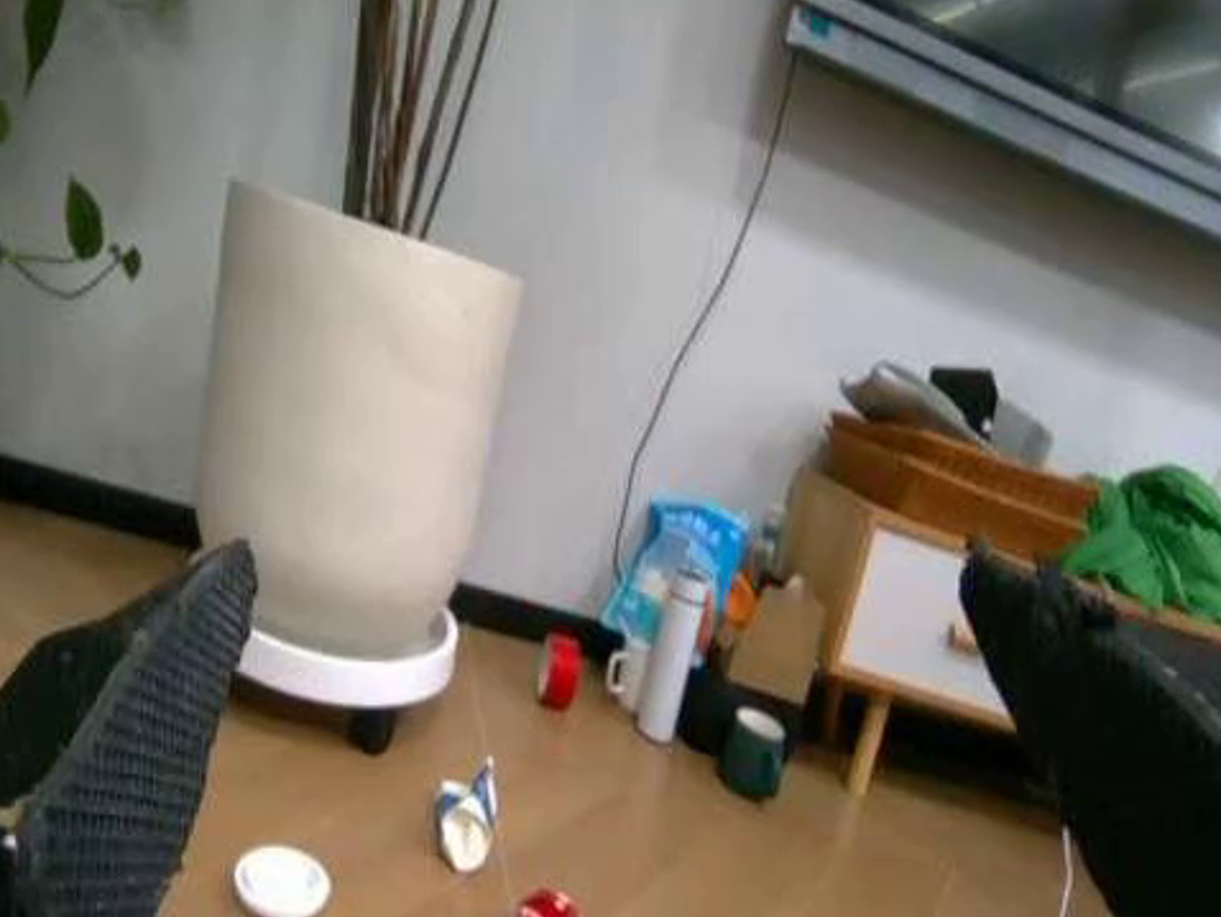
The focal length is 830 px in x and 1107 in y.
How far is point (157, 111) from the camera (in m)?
1.372
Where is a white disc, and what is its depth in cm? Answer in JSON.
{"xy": [284, 887], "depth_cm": 81.6}
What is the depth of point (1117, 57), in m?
1.418
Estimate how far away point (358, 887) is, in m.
0.872
